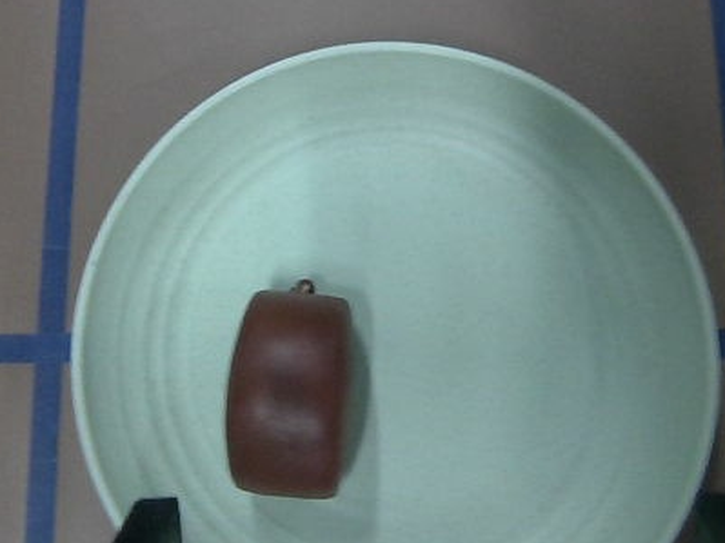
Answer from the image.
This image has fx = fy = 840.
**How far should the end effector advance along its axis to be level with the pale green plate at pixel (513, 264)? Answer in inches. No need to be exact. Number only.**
5

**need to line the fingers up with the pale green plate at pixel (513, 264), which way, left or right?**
right

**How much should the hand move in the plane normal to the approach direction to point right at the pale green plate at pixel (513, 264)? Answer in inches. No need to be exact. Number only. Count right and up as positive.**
(2, 1)

